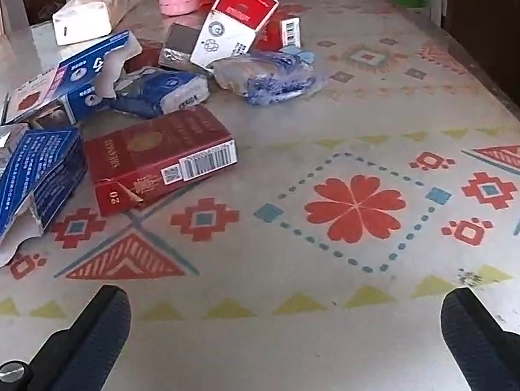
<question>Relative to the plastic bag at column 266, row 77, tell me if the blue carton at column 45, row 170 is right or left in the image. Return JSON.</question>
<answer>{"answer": "left"}</answer>
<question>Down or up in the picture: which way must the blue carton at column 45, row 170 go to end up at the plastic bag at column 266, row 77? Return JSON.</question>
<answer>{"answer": "up"}</answer>
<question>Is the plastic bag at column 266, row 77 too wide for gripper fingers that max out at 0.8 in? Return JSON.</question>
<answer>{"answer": true}</answer>
